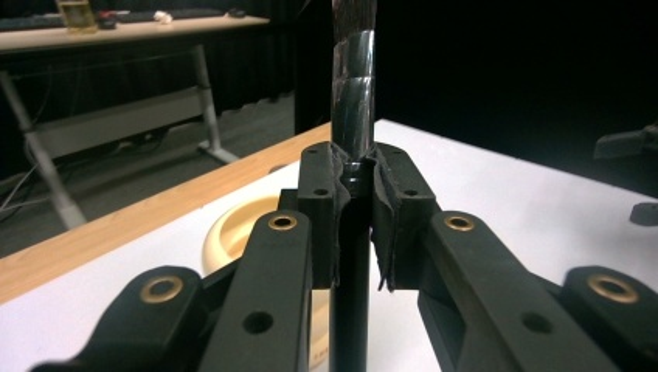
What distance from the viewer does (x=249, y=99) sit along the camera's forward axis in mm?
2559

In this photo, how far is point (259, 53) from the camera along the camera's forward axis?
249.5 cm

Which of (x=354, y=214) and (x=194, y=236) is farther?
(x=194, y=236)

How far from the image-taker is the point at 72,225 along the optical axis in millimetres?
1407

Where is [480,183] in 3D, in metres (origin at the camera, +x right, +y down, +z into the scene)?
(0.215, -0.004, 0.479)

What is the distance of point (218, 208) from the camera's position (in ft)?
1.361

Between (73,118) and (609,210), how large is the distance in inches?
71.05

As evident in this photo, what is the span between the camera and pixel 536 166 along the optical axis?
52.6 cm

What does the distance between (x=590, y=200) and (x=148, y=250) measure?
54.9 centimetres

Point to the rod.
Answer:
(353, 117)

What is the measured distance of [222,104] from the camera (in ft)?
7.836

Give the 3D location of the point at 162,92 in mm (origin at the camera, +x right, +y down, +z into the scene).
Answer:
(-840, -474, 1686)

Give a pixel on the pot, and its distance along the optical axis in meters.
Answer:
(233, 228), 0.256 meters

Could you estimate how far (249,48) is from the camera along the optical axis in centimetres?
240.1

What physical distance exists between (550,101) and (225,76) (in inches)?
84.32

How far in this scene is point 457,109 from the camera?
0.761 metres

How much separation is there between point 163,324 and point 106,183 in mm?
1980

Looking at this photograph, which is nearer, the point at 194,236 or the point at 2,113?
the point at 194,236

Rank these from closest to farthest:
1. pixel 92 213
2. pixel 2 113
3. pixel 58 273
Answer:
pixel 58 273 < pixel 2 113 < pixel 92 213
